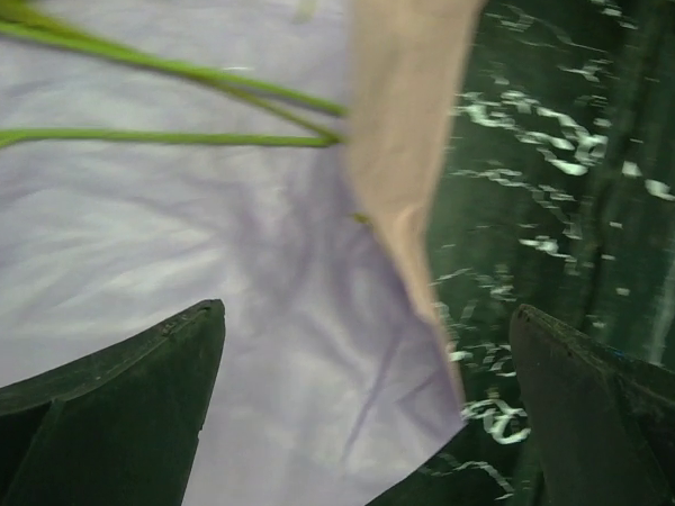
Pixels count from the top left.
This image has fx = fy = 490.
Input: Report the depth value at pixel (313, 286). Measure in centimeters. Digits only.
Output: 31.2
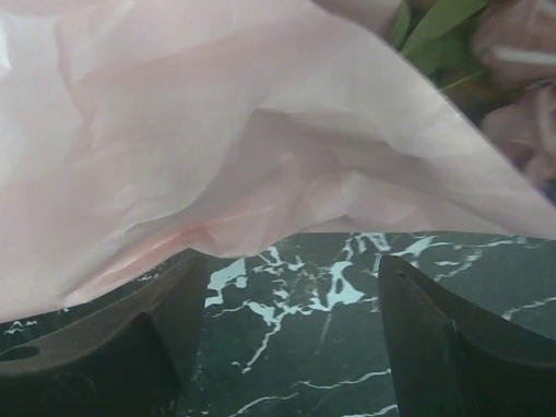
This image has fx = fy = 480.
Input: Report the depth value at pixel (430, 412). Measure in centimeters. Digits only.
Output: 9.2
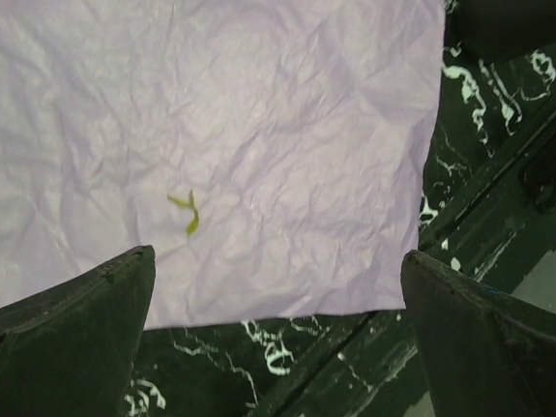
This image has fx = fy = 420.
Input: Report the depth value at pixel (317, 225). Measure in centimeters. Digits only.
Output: 41.2
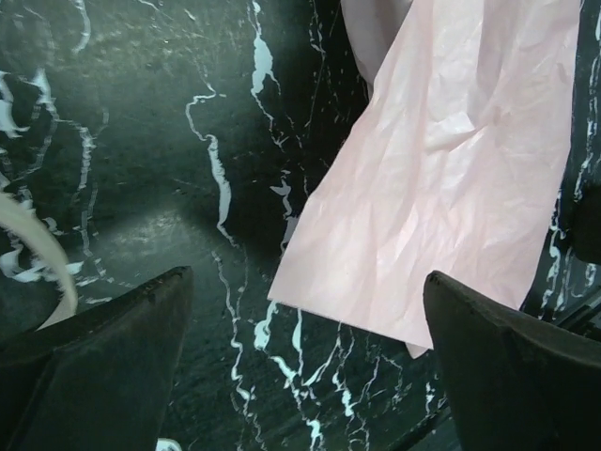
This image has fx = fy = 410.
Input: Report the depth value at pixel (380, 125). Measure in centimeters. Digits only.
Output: 19.2
